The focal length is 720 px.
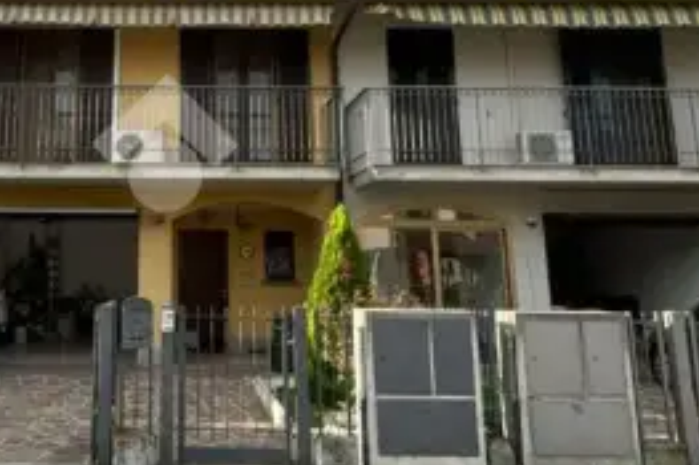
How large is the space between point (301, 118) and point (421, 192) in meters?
2.39

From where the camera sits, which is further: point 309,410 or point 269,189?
point 269,189

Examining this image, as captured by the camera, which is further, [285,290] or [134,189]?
[285,290]

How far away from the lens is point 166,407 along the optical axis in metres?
6.44

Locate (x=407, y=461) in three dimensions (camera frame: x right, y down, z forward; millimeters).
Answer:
(407, 1924, 6837)

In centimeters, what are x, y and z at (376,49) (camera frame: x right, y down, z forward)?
(41, -332, 1323)

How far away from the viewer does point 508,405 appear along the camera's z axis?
7.22 meters

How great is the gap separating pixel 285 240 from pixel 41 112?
523 centimetres

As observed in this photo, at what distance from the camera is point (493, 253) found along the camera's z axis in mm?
13591

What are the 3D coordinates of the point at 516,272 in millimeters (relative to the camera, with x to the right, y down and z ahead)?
(2621, 581, 13466)

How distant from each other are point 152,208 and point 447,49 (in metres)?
6.02

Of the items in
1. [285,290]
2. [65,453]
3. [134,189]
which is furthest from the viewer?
[285,290]

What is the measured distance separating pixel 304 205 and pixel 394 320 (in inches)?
256

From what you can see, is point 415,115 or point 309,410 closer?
point 309,410

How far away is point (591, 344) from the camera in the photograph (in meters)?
7.20

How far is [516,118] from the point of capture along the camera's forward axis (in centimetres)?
1342

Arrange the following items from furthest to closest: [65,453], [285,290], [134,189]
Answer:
1. [285,290]
2. [134,189]
3. [65,453]

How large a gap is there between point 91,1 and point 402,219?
6.48 m

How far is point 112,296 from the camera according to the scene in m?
17.1

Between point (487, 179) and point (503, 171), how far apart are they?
0.86ft

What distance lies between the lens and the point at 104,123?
1210cm

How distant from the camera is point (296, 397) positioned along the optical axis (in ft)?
22.4

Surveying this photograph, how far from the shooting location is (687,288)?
14998 mm
